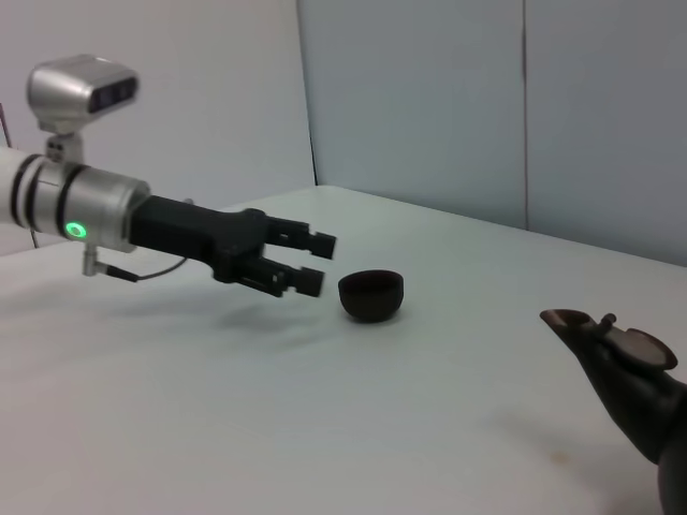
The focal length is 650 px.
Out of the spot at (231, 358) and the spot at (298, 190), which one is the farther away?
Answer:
the spot at (298, 190)
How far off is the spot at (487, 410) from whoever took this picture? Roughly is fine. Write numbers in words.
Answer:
three hundred seventy-five millimetres
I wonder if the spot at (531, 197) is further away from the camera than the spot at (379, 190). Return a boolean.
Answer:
false
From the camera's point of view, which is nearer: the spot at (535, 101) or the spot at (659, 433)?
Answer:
the spot at (659, 433)
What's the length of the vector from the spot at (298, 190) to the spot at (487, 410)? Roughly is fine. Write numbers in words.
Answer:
six hundred sixty-one millimetres
